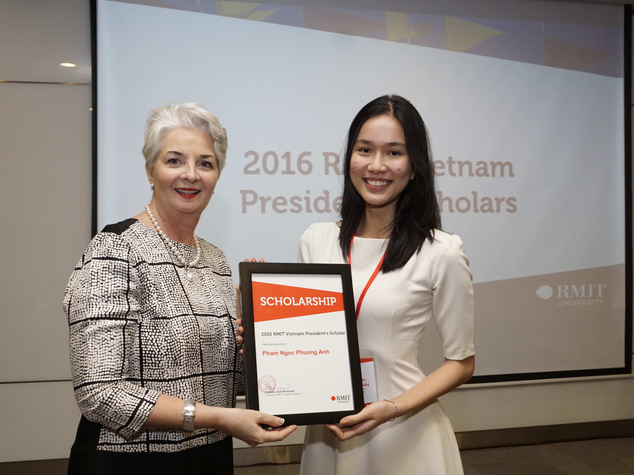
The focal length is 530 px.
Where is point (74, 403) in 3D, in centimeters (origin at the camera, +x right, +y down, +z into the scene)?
(-168, 115, 362)

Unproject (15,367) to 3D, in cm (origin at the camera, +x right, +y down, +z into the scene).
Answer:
(-204, 88, 353)

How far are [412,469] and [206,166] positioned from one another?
1.12 meters

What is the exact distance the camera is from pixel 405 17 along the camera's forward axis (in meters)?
3.96

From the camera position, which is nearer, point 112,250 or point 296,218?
point 112,250

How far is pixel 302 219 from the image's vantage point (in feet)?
12.4

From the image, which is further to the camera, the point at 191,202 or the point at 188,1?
the point at 188,1

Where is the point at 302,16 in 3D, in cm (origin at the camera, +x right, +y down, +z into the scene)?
(-11, -158, 379)

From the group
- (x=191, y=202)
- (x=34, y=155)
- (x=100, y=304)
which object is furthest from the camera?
(x=34, y=155)

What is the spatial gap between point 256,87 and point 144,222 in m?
2.34

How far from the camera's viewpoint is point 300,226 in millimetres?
3793

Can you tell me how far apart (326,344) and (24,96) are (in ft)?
10.2

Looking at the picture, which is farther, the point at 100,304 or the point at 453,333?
the point at 453,333

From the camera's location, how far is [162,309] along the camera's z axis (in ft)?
4.69

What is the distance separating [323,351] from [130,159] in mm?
2520

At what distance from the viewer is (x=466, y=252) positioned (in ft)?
13.3

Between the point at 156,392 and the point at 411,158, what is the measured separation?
1.04 metres

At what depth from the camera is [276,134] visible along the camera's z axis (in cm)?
374

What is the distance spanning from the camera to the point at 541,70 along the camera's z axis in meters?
4.20

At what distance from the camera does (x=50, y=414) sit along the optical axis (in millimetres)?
3583

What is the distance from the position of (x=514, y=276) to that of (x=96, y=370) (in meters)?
3.51

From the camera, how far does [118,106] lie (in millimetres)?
3486

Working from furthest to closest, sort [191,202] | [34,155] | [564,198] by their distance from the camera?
[564,198], [34,155], [191,202]
